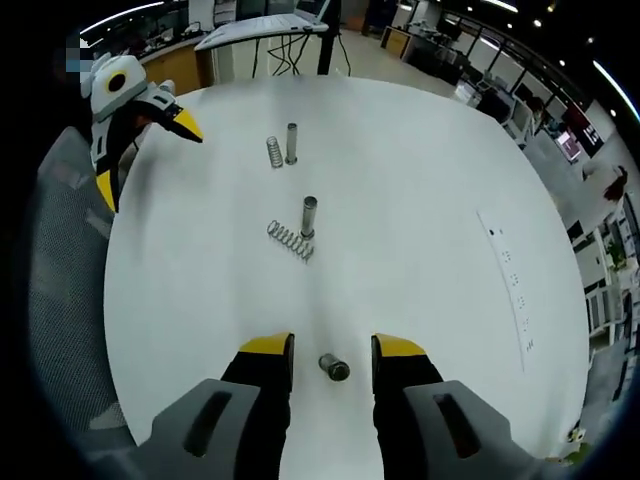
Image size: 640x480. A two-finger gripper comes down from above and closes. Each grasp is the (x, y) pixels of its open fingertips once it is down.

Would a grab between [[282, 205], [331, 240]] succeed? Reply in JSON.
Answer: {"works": true}

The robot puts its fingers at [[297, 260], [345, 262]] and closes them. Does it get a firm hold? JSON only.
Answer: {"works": false, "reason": "misses"}

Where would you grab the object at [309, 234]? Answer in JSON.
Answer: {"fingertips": [[285, 218], [329, 221]]}

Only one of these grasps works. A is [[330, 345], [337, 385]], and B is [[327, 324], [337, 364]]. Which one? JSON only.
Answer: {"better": "A", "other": "finger_hits_object"}

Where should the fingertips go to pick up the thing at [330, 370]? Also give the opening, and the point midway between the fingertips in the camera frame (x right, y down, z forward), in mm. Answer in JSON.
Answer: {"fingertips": [[316, 381], [347, 349]], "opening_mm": 37, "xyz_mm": [3, 98, 149]}

